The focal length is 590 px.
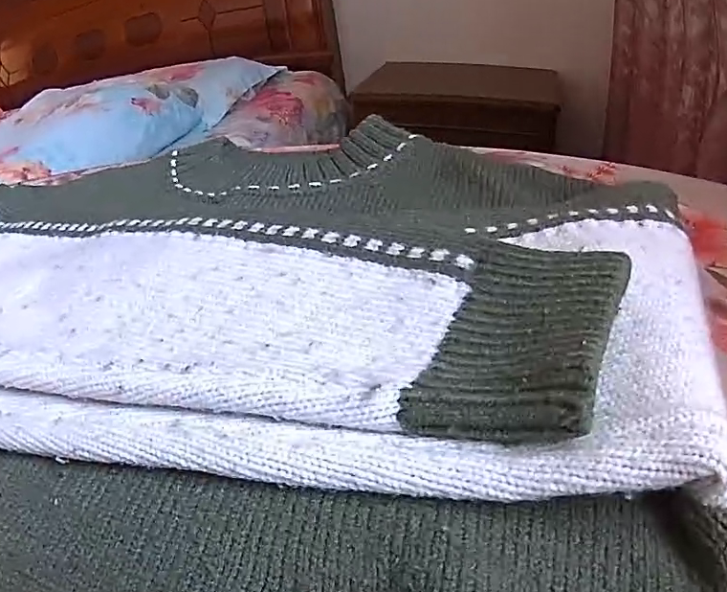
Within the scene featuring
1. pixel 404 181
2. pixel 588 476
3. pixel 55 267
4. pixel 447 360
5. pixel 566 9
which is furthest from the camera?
pixel 566 9

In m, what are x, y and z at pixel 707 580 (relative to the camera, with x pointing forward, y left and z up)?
(0.111, -0.085, -0.061)

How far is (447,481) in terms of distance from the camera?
5.30 inches

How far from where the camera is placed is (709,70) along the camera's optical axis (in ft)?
2.043

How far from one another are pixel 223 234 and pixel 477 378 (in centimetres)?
13.0

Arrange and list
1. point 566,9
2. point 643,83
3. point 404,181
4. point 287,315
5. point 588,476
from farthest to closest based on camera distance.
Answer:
point 566,9
point 643,83
point 404,181
point 287,315
point 588,476

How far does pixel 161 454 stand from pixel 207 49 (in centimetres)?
163.1

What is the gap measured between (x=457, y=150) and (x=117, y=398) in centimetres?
21.7

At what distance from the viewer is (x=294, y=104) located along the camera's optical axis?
1.314 metres

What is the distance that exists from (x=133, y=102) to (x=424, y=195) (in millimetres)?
953

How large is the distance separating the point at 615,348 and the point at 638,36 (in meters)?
1.151

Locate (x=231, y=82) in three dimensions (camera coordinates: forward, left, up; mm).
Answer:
(1300, 290, 514)

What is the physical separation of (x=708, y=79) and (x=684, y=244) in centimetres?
60.1

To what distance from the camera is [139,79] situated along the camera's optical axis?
3.895 ft

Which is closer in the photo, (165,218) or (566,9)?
(165,218)

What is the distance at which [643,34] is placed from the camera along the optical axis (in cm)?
99.1

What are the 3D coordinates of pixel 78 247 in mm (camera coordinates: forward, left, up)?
(261, 134, 30)

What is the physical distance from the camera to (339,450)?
0.468ft

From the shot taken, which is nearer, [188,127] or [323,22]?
[188,127]

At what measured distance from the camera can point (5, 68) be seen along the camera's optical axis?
1.708 metres

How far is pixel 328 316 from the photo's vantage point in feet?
0.601

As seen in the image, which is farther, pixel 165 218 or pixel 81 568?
pixel 165 218

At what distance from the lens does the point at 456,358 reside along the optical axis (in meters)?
0.158
